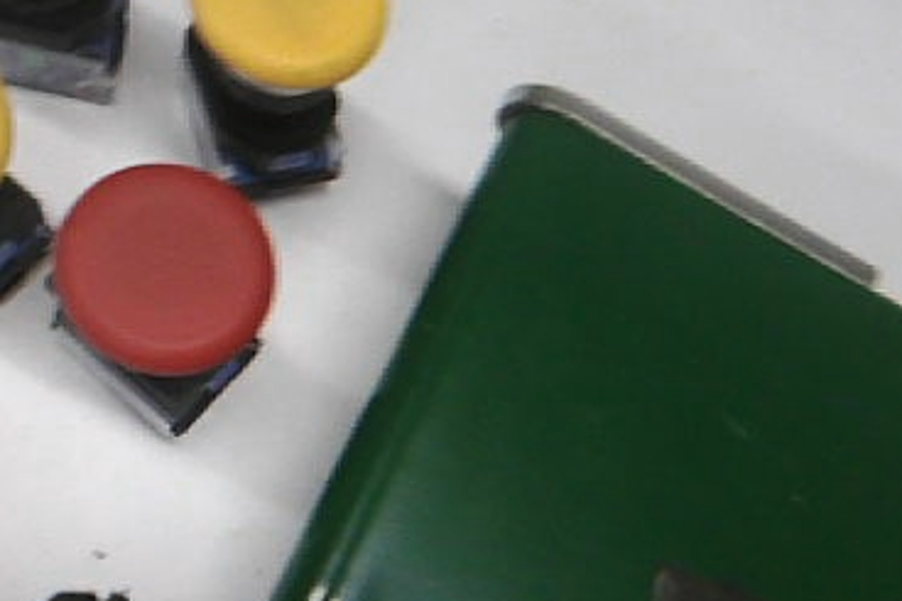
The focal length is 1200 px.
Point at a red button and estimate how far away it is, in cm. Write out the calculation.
Location: (162, 275)
Endpoints: (57, 269), (273, 269)
Apparent size = 273 - 57 = 216 px
Physical size ≈ 3.7 cm
Depth = focal length × physical size / apparent size = 1200 × 3.7 / 216 = 20.6 cm
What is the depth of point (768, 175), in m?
0.327
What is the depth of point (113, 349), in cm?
20.9
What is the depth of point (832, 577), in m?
0.235
